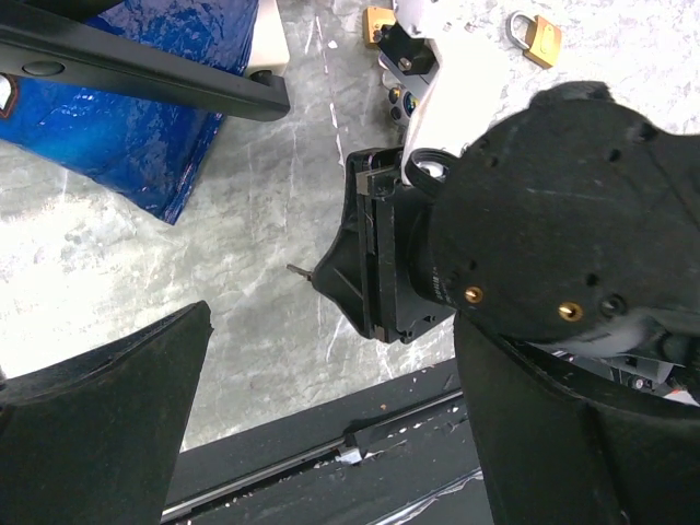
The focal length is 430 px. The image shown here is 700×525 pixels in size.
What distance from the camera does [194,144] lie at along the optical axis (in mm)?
255

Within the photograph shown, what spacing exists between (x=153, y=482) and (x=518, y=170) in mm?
117

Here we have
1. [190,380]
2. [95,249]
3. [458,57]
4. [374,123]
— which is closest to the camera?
[190,380]

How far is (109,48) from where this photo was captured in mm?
156

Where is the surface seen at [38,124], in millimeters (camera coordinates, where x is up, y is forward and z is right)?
(69, 206, -151)

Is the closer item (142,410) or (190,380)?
(142,410)

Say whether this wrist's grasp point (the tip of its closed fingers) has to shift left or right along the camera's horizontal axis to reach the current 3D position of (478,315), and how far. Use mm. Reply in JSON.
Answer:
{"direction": "right", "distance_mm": 38}

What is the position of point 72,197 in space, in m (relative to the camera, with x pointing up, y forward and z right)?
(0.039, 0.246, -0.160)

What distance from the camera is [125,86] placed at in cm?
18.0

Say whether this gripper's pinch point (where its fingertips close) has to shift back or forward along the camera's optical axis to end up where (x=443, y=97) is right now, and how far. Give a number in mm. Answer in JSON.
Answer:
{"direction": "forward", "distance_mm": 32}

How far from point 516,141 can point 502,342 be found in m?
0.049

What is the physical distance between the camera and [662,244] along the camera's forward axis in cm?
7.7

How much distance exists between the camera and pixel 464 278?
105 mm

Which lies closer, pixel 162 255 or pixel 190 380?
pixel 190 380

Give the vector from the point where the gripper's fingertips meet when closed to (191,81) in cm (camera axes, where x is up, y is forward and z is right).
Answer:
(10.2, 4.5, -6.6)

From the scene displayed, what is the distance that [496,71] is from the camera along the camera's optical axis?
191 millimetres

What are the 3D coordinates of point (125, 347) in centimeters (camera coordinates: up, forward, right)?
(-2.0, 10.2, -5.4)

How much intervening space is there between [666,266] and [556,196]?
24mm

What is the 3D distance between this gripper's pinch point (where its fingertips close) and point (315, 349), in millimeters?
166

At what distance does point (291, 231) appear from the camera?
0.984 ft

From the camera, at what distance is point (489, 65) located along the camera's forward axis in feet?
0.620

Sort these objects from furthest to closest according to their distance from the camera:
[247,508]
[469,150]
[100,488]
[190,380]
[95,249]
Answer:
[247,508]
[95,249]
[190,380]
[469,150]
[100,488]

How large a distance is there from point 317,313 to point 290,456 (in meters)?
0.104

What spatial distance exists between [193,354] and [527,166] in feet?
0.358

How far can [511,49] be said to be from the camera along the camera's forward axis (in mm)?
379

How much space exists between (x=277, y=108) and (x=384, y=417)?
0.241 meters

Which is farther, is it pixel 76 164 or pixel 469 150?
pixel 76 164
